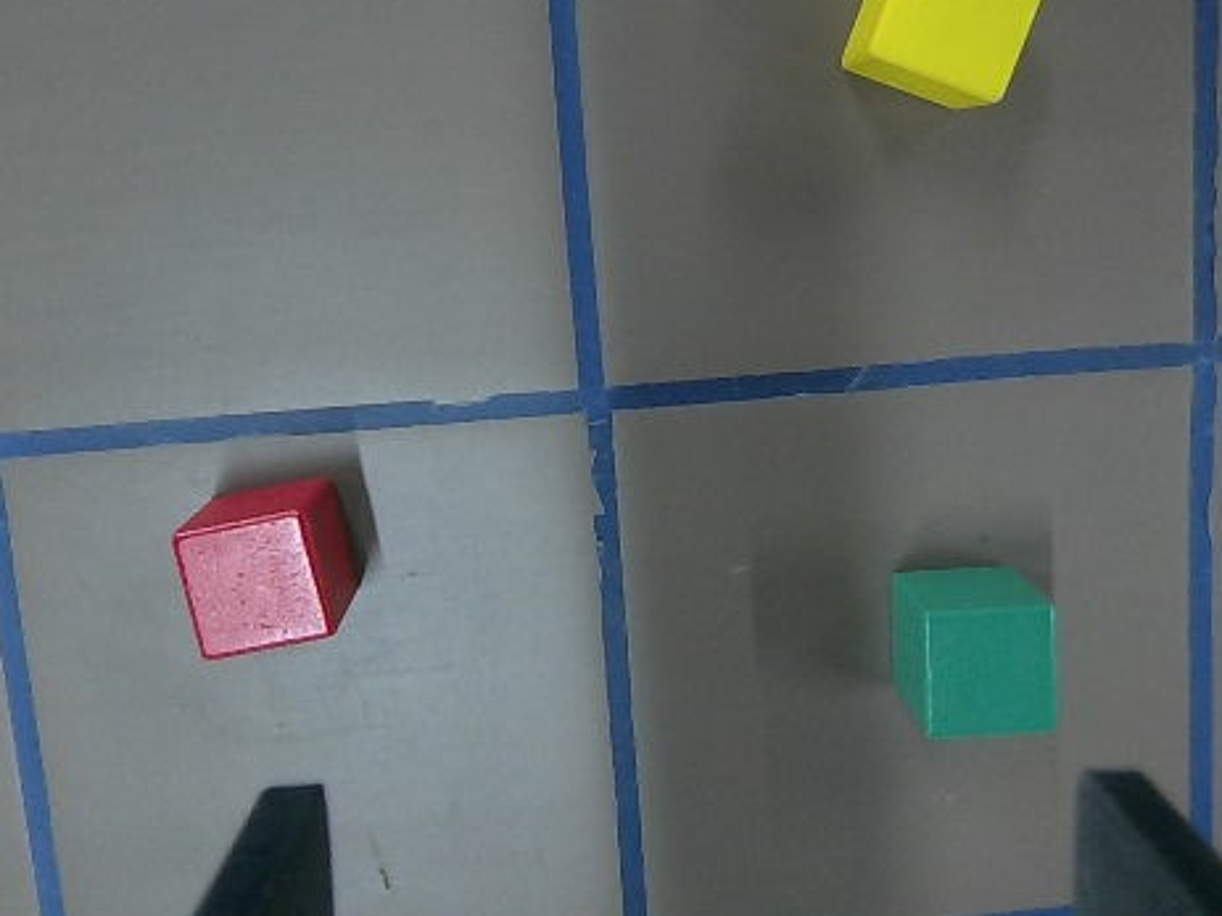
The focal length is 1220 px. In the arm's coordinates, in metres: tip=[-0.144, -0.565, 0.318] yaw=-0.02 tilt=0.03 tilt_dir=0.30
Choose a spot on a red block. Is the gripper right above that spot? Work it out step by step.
Red block: pixel (270, 574)
Where the gripper would land: (610, 427)
Offset right in the picture ~ -0.123 m
Offset up in the picture ~ -0.043 m
Picture right, in the arm's axes = (cos(yaw), sin(yaw)) = (cos(-0.02), sin(-0.02)) = (1.000, -0.020)
Picture up, in the arm's axes = (-sin(yaw), cos(yaw)) = (0.020, 1.000)
Move = offset right * picture right + offset up * picture up = -0.123 * (1.000, -0.020) + (-0.043) * (0.020, 1.000) = (-0.124, -0.041) m
Goal = tip + move = (-0.144, -0.565) + (-0.124, -0.041) = (-0.268, -0.606) m
Length of the move = sqrt((-0.124)**2 + (-0.041)**2) = 0.131 m
Lined up (within 0.02 m)? 0.131 >= 0.02, so no
